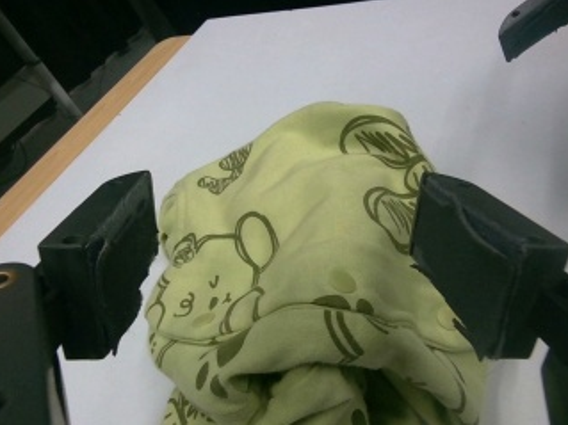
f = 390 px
[request] Along the viewing direction, how far away is pixel (349, 294)? Answer in a sentence.
[reply] The distance between the camera and pixel (349, 294) comes out to 0.123 m.
[request] does the camera sit more than 0.06 m from the bunched cloth at (300, 292)
Answer yes or no.
[reply] yes
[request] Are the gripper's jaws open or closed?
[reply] The gripper's jaws are open.
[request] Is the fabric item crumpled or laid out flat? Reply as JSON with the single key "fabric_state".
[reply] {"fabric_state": "crumpled"}
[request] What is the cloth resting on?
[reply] The cloth is resting on a white tabletop.
[request] How far is pixel (170, 224) from pixel (27, 27)? Answer in a sentence.
[reply] The Euclidean distance from pixel (170, 224) to pixel (27, 27) measures 2.081 m.
